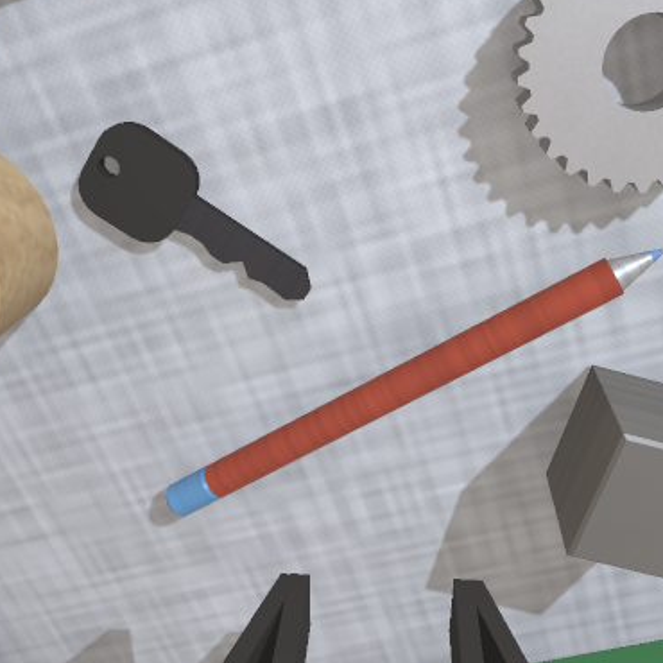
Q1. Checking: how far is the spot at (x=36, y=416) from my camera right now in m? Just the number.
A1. 0.170

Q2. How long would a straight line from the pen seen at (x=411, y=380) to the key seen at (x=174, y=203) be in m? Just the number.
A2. 0.057

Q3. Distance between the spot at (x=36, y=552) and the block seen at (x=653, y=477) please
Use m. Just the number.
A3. 0.144

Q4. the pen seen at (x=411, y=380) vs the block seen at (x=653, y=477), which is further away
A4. pen

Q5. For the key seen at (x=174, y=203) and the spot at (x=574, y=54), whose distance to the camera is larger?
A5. key seen at (x=174, y=203)

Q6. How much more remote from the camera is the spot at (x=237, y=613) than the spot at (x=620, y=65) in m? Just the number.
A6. 0.062

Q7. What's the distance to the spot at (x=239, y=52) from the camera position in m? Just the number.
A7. 0.134

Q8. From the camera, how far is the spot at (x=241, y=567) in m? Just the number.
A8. 0.182

